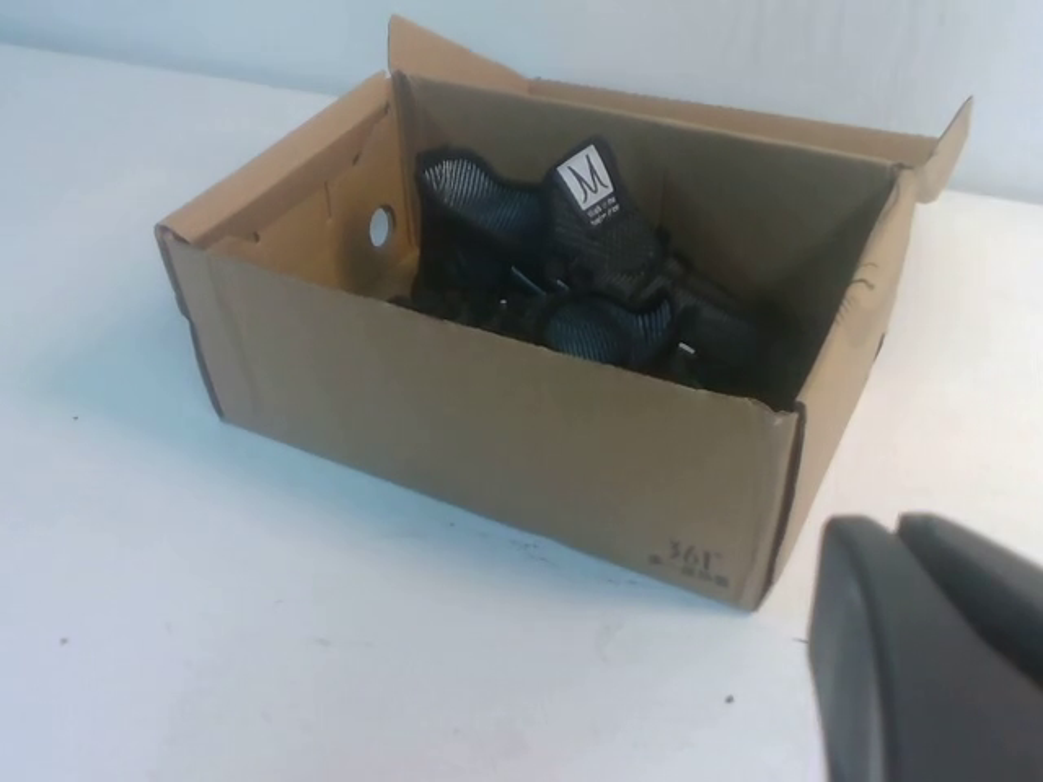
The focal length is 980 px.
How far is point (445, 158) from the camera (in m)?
0.561
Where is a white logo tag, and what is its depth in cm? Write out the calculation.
Location: (584, 175)
Endpoints: (573, 154), (600, 199)
Size in the image = sqrt((600 - 573)^2 + (199 - 154)^2) = 52 px
True size ≈ 2.8 cm
Depth = focal length * true size / size in the image = 980 * 2.8 / 52 = 52.8 cm
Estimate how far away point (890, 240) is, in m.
0.469
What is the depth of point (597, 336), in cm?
48.0
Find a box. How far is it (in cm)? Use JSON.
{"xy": [682, 484], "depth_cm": 41.4}
